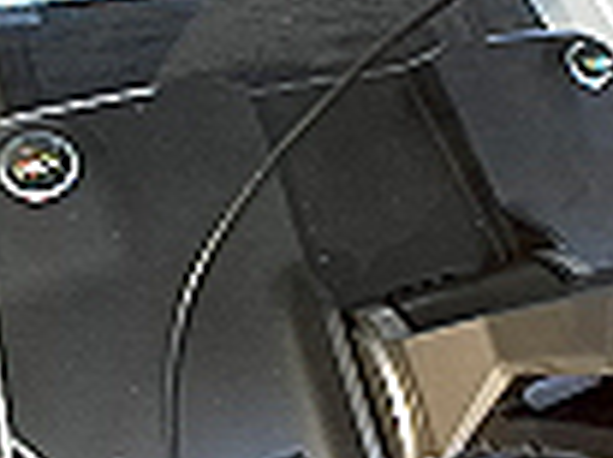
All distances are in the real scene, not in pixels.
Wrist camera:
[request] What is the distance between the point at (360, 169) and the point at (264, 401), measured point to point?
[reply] I get 24.0 centimetres.
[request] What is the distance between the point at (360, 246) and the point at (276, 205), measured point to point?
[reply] I get 8.5 centimetres.
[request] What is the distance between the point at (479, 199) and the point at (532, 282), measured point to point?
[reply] I get 16.0 centimetres.
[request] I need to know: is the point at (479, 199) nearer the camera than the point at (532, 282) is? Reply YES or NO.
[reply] NO
